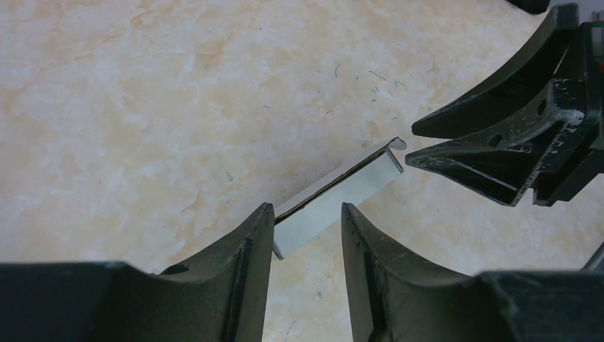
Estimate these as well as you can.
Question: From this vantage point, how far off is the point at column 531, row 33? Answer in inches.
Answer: About 19.2 inches.

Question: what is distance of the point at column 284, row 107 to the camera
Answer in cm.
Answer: About 35.0 centimeters.

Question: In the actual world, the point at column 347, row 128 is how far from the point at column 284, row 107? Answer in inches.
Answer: About 3.0 inches.

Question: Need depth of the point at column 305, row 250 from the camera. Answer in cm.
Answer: About 30.3 centimeters.

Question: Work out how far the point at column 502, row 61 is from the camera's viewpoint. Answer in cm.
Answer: About 45.0 centimeters.

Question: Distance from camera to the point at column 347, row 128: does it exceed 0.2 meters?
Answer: Yep.

